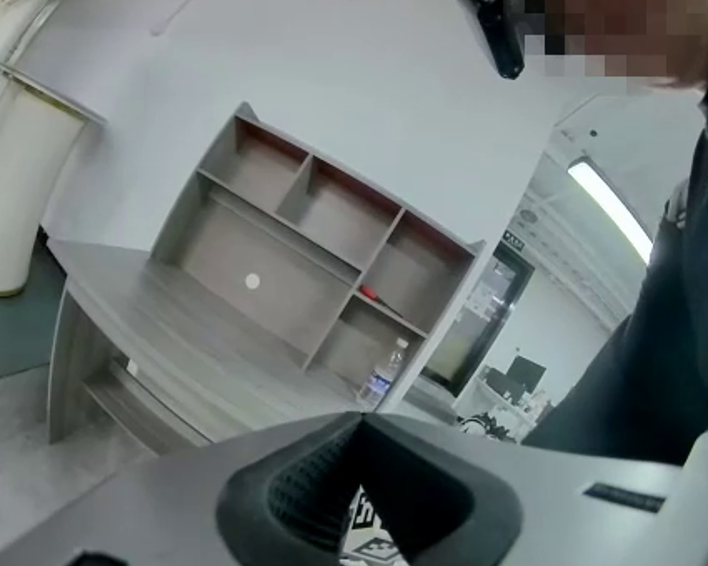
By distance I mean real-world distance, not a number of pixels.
Query: How far is point 209,190 located from point 259,368? No need to be exact. Tell me briefly.
Result: Straight-line distance, point 209,190 to point 259,368: 25 inches.
Query: What's the distance to point 533,342 from the camera position? No need to be exact. Tell me briefly.
Result: From the lens, point 533,342 is about 130 inches away.
Query: Report the depth value at point 383,178. No need to be exact. Tell me briefly.
Result: Along the camera's viewing axis, point 383,178 is 31 inches out.
